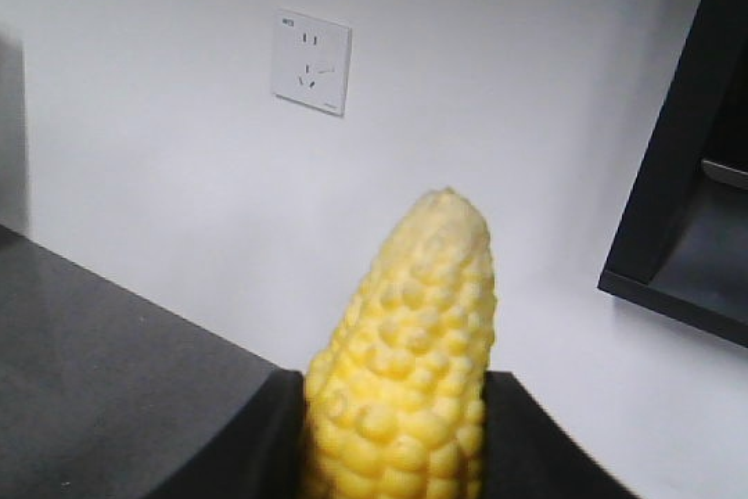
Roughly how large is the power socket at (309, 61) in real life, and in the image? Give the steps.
Real span ≈ 8.6 cm
Edges: (305, 103), (314, 18)
Apparent span = √((314 - 305)² + (103 - 18)²) = 85 px
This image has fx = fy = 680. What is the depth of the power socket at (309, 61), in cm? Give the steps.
Distance from the camera = focal length · real span / apparent span = 680 · 8.6 / 85 = 68.8 cm
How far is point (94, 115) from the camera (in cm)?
88.7
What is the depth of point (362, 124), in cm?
69.9
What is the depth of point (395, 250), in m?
0.110
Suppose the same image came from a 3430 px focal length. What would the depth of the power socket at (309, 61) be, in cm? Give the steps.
Distance from the camera = focal length · real span / apparent span = 3430 · 8.6 / 85 = 347.0 cm
